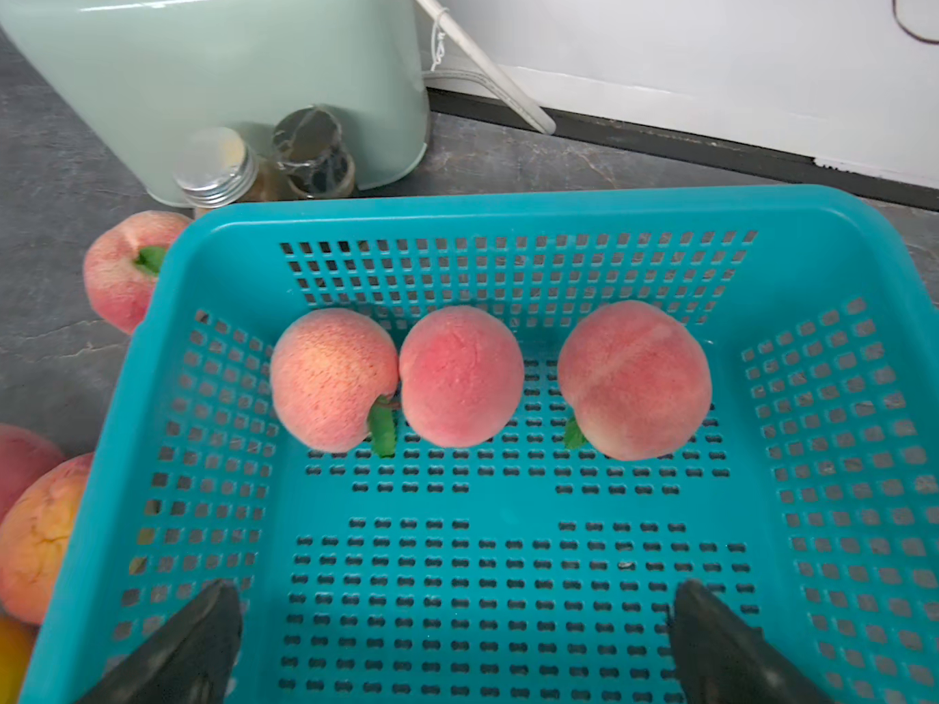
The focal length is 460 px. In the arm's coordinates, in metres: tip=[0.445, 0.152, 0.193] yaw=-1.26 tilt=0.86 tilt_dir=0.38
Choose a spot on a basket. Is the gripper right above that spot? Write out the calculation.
Basket: at (475, 576)
Where the gripper would land: (480, 521)
Offset right in the image ≈ -0.003 m
Offset up in the image ≈ -0.026 m
Image right, in the arm's axes = (cos(yaw), sin(yaw)) = (cos(-1.26), sin(-1.26)) = (0.306, -0.952)
Image up, in the arm's axes = (-sin(yaw), cos(yaw)) = (0.952, 0.306)
Move = offset right × image right + offset up × image up = -0.003 × (0.306, -0.952) + (-0.026) × (0.952, 0.306) = (-0.026, -0.005) m
Target = tip + move = (0.445, 0.152) + (-0.026, -0.005) = (0.419, 0.147) m
Length of the move = √((-0.026)² + (-0.005)²) = 0.026 m
Lined up (within 0.02 m)? 0.026 ≥ 0.02, so no
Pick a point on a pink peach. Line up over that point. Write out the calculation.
Pink peach: at (124, 257)
Where the gripper would land: (480, 521)
Offset right in the image ≈ -0.216 m
Offset up in the image ≈ 0.136 m
Image right, in the arm's axes = (cos(yaw), sin(yaw)) = (cos(-1.26), sin(-1.26)) = (0.306, -0.952)
Image up, in the arm's axes = (-sin(yaw), cos(yaw)) = (0.952, 0.306)
Move = offset right × image right + offset up × image up = -0.216 × (0.306, -0.952) + 0.136 × (0.952, 0.306) = (0.063, 0.247) m
Target = tip + move = (0.445, 0.152) + (0.063, 0.247) = (0.508, 0.399) m
Length of the move = √(0.063² + 0.247²) = 0.255 m
Lined up already (within 0.02 m)? 0.255 ≥ 0.02, so no
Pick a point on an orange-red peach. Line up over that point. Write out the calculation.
Orange-red peach: at (461, 357)
Where the gripper would land: (480, 521)
Offset right in the image ≈ -0.007 m
Offset up in the image ≈ 0.073 m
Image right, in the arm's axes = (cos(yaw), sin(yaw)) = (cos(-1.26), sin(-1.26)) = (0.306, -0.952)
Image up, in the arm's axes = (-sin(yaw), cos(yaw)) = (0.952, 0.306)
Move = offset right × image right + offset up × image up = -0.007 × (0.306, -0.952) + 0.073 × (0.952, 0.306) = (0.067, 0.029) m
Target = tip + move = (0.445, 0.152) + (0.067, 0.029) = (0.512, 0.181) m
Length of the move = √(0.067² + 0.029²) = 0.073 m
Lined up already (within 0.02 m)? 0.073 ≥ 0.02, so no
